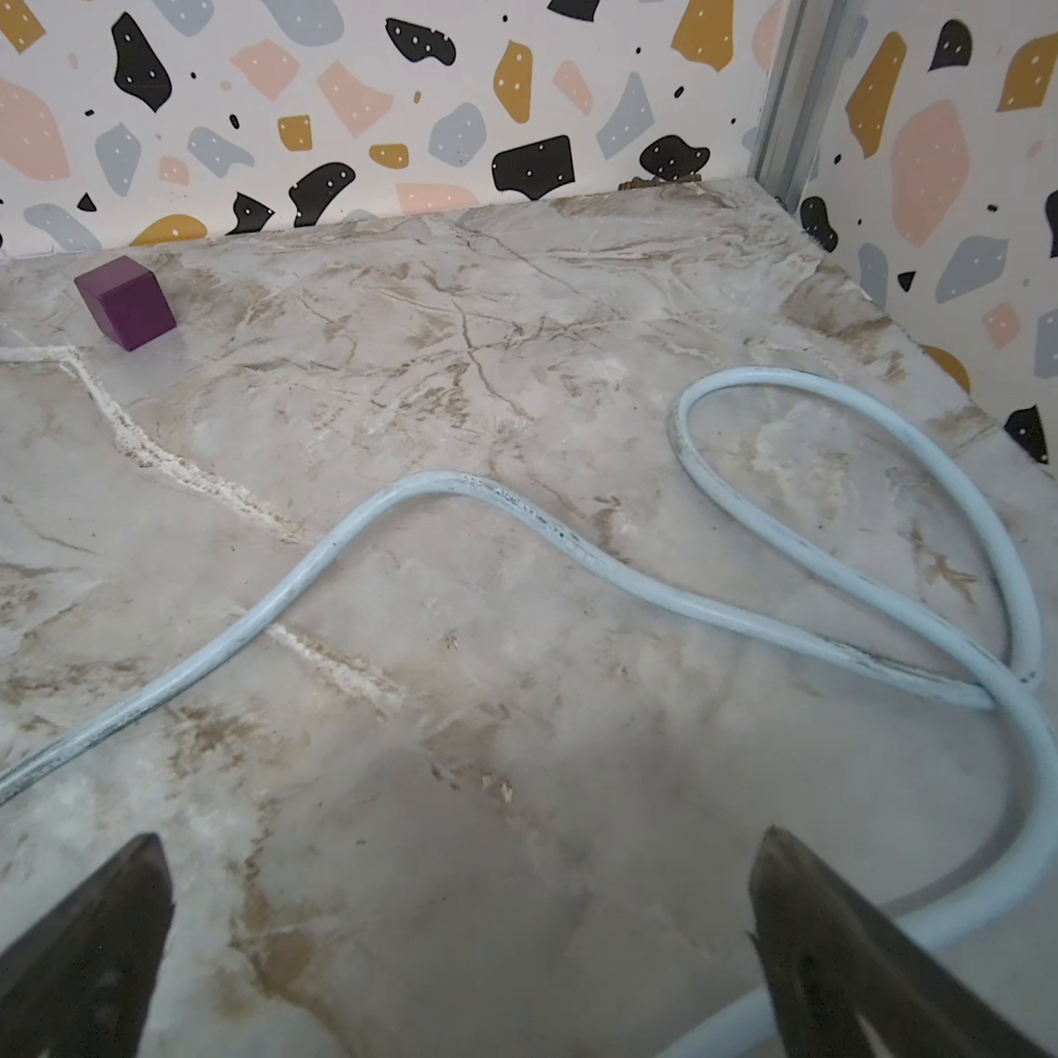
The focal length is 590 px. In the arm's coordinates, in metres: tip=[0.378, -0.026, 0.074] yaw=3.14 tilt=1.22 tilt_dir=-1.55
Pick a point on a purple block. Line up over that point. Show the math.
Purple block: at (119, 288)
Where the gripper would land: (480, 945)
Offset right in the picture: about -0.170 m
Offset up in the picture: about 0.246 m
Picture right, in the arm's axes = (cos(yaw), sin(yaw)) = (cos(3.14), sin(3.14)) = (-1.000, 0.002)
Picture up, in the arm's axes = (-sin(yaw), cos(yaw)) = (-0.002, -1.000)
Move = offset right * picture right + offset up * picture up = -0.170 * (-1.000, 0.002) + 0.246 * (-0.002, -1.000) = (0.170, -0.246) m
Target = tip + move = (0.378, -0.026) + (0.170, -0.246) = (0.548, -0.272) m
Distance to move = sqrt(0.170^2 + (-0.246)^2) = 0.299 m
Lined up before the move (within 0.02 m)? 0.299 >= 0.02, so no
